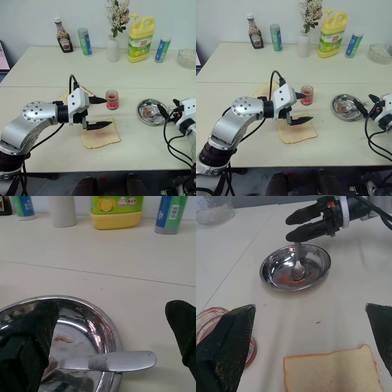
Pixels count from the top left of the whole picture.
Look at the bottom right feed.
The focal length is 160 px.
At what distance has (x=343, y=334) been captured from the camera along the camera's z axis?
0.746ft

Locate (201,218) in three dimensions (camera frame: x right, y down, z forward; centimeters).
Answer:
(-33.0, -27.2, 58.8)

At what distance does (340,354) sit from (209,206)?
2.568 ft

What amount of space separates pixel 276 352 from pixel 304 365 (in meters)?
0.047

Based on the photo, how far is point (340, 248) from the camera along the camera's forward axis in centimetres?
36.6

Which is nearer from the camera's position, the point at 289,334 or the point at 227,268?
the point at 289,334

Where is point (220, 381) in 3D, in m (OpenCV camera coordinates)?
(-0.027, 0.033, 0.060)

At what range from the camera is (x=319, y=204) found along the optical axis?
274 millimetres

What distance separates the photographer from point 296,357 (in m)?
0.210

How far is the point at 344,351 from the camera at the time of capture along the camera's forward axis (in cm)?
20.6

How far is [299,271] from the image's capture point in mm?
327

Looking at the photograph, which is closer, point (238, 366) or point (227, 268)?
point (238, 366)

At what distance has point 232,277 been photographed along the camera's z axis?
1.232 ft

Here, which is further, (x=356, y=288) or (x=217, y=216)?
(x=217, y=216)

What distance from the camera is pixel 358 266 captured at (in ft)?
1.034

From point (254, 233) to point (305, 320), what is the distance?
37.7 centimetres

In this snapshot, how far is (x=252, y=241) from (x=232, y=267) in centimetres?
12.0
